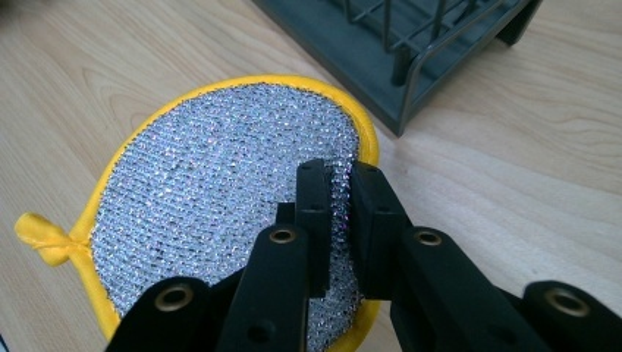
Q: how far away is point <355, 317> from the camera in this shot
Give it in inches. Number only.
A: 3.5
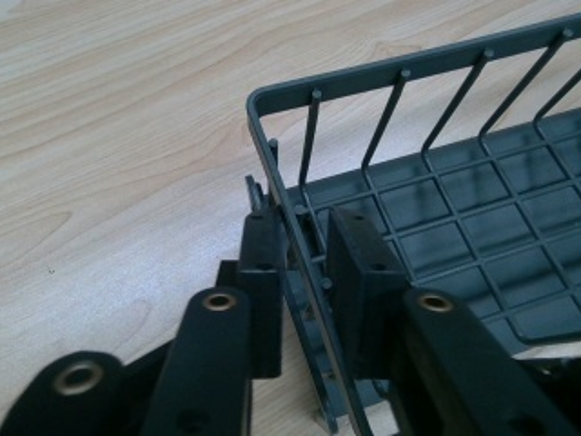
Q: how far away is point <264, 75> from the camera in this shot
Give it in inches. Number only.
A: 9.5
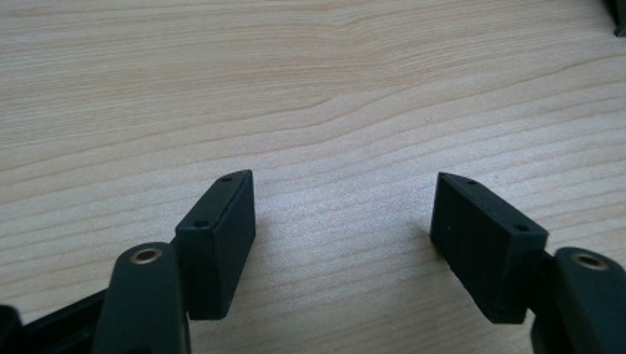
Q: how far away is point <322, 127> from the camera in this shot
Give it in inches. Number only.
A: 5.3
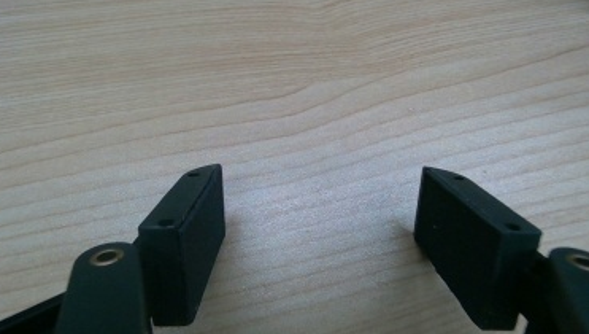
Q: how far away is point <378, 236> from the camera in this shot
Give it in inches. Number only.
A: 4.4
